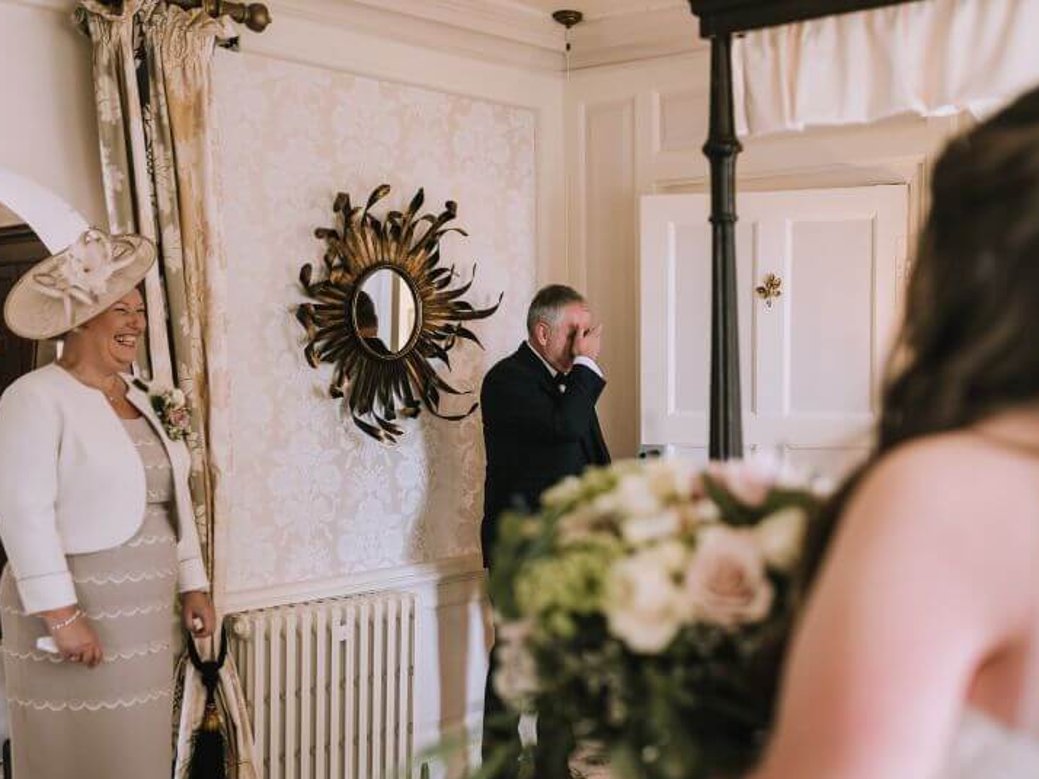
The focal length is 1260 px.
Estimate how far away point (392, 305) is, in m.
4.254
